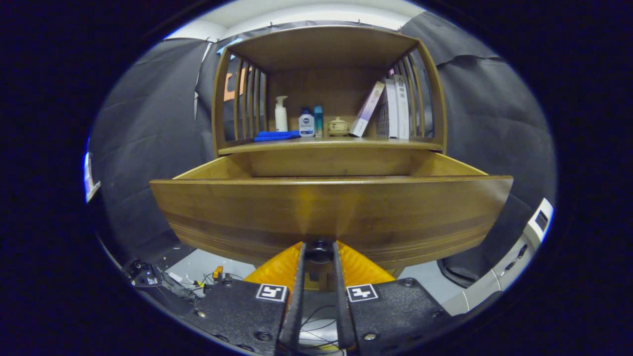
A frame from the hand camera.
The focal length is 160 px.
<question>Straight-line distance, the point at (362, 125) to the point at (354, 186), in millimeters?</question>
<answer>approximately 415 millimeters</answer>
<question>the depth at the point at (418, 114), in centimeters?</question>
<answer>approximately 38.3 centimeters</answer>
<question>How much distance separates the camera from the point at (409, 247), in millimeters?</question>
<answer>approximately 148 millimeters</answer>
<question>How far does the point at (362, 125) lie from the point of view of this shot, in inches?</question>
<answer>approximately 18.5 inches</answer>
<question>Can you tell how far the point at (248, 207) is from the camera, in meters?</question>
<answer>approximately 0.137 meters</answer>
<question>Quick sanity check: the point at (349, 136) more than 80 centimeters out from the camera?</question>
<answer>no</answer>
